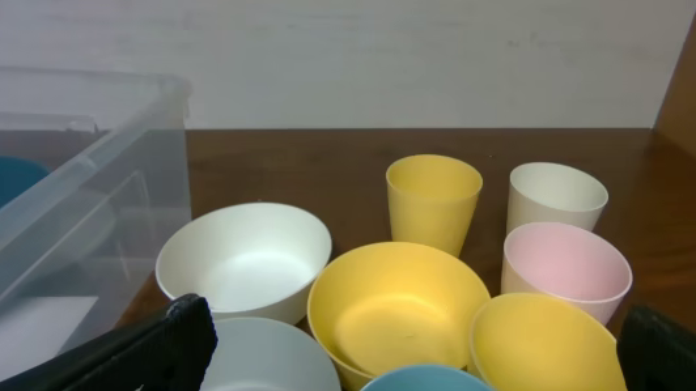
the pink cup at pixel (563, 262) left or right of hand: right
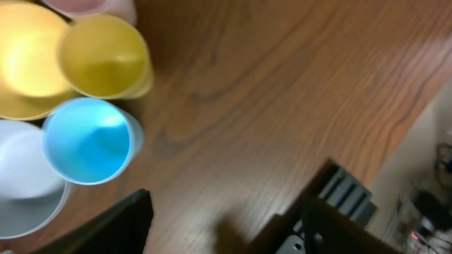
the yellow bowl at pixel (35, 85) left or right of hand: left
